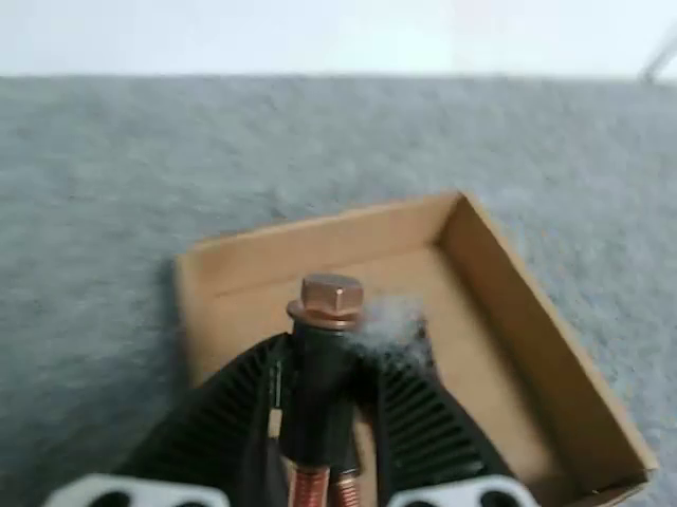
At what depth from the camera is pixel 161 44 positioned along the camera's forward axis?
356mm

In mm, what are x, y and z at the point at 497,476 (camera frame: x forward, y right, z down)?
(79, 24, 37)

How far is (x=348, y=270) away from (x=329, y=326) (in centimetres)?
14.7

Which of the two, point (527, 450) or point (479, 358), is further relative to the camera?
point (479, 358)

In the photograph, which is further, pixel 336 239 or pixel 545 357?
pixel 336 239

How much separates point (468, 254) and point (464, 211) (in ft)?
0.076

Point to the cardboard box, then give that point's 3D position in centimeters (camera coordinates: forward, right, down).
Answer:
(317, 227), at (23.6, -1.7, -1.3)

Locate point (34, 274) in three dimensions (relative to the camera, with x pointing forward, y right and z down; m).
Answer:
(0.245, -0.163, 0.010)

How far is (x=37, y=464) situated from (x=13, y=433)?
18 millimetres

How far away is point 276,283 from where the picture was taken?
0.253 metres

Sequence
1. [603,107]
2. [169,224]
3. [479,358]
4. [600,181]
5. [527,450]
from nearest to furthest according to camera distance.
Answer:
[527,450] → [479,358] → [169,224] → [600,181] → [603,107]

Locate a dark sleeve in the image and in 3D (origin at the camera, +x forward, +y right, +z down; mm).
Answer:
[317,383], at (118, -8, 32)

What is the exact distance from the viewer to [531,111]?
1.284 feet

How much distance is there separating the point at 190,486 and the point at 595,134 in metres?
0.397

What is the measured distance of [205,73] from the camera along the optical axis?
37.7cm

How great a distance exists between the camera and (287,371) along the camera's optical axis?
11.7cm

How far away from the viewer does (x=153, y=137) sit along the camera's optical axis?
32.3 cm

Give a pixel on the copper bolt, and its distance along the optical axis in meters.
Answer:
(331, 299), 0.119 meters

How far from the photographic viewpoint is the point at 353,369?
0.396 feet

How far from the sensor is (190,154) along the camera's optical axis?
0.316 metres
